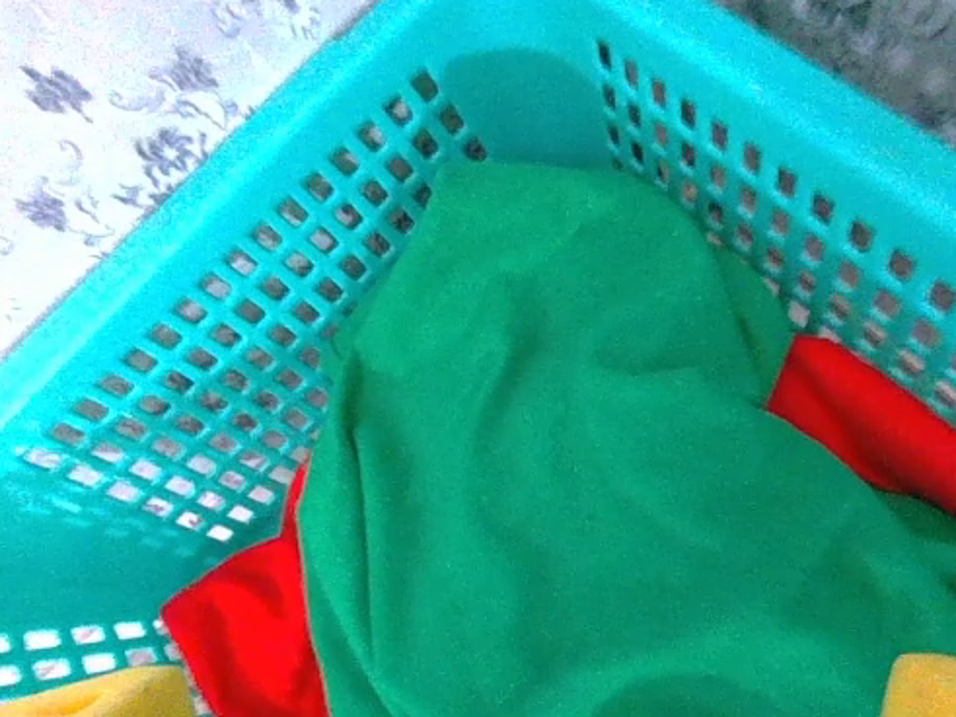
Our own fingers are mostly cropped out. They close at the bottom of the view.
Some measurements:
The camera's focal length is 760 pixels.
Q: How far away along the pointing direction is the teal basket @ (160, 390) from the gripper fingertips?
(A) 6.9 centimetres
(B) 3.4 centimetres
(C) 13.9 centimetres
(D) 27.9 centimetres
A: C
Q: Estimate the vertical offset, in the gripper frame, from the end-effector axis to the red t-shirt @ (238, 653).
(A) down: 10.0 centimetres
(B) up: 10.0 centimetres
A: A
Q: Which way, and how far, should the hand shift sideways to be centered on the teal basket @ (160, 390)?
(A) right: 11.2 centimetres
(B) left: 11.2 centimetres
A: B
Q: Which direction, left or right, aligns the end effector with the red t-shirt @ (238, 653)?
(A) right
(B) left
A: B
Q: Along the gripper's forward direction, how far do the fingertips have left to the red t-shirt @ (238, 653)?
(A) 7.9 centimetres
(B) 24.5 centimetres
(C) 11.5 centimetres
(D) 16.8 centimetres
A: C
